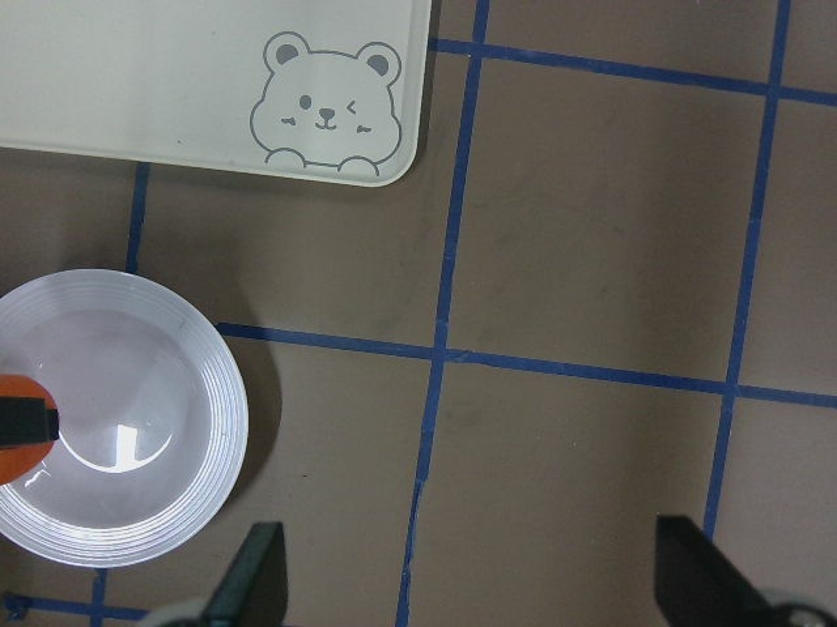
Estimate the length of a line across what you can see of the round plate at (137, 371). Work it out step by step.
Real size: about 22.1 cm
Edges: (123, 273), (123, 564)
Apparent size = 564 - 273 = 291 px
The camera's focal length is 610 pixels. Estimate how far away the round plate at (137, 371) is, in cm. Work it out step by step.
Depth = focal length * real size / apparent size = 610 * 22.1 / 291 = 46.3 cm
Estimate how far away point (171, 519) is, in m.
0.463
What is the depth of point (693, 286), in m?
0.486
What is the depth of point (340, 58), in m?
0.467
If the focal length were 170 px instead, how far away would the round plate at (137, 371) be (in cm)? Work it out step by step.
Depth = focal length * real size / apparent size = 170 * 22.1 / 291 = 12.9 cm
